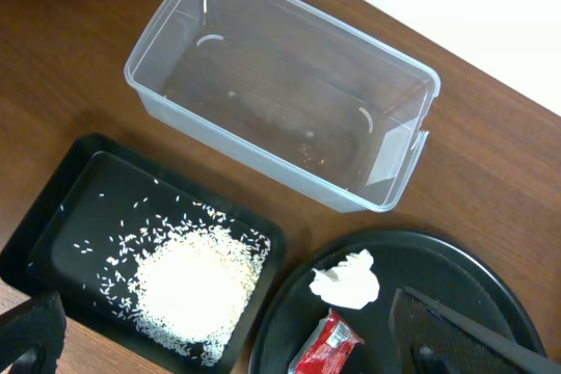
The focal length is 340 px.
If every pixel's x were replaced by width minus x, which side would the round tray at pixel column 422, row 263 land on, right or left?
=> Left
If this photo were flipped upside down, would the red sachet at pixel column 323, row 354 appear below the white tissue?
=> No
A stop to keep the white tissue from being dragged toward the gripper should go on which side of the white tissue, right or left, in the camera's view?
=> Left
If the gripper slid straight sideways into the white tissue, which side of the white tissue, as the camera sees it, would not take the hit, right or left?
=> Right
